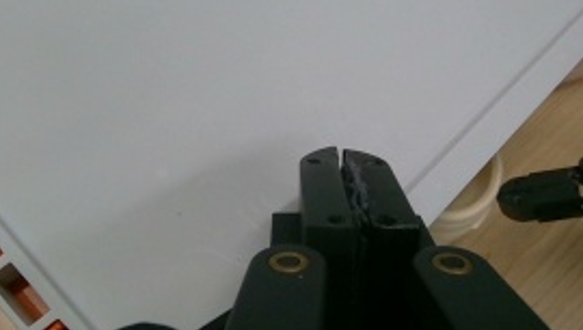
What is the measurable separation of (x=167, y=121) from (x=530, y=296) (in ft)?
0.916

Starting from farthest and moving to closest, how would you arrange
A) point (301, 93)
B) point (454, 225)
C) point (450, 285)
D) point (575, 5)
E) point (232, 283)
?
point (454, 225) > point (575, 5) > point (301, 93) > point (232, 283) > point (450, 285)

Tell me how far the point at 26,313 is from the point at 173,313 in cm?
2.9

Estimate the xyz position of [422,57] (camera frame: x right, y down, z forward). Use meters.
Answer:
(0.037, -0.030, 0.133)

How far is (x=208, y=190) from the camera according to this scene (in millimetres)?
107

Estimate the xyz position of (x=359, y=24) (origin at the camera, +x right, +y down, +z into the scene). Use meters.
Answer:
(0.019, -0.039, 0.133)

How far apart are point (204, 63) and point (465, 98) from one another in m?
0.071

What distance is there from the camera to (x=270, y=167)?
11.2 centimetres

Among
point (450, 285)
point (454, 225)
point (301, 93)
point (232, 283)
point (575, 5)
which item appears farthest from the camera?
point (454, 225)

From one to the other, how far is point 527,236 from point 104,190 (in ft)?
0.970

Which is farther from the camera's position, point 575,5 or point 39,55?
point 575,5

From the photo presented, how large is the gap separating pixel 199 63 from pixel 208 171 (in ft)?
0.095

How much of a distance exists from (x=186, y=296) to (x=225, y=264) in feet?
0.035

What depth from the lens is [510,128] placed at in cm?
12.7

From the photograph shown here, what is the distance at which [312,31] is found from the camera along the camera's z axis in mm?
129

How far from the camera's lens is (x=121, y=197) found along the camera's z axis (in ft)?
0.335

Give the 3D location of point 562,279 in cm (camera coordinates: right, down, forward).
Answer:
(18.1, 7.7, 30.8)

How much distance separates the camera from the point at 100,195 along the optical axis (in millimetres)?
101

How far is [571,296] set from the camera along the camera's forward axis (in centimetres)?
30.4

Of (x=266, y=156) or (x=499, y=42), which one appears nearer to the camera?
(x=266, y=156)

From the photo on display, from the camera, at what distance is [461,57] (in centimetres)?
13.5

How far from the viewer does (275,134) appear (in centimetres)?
11.6
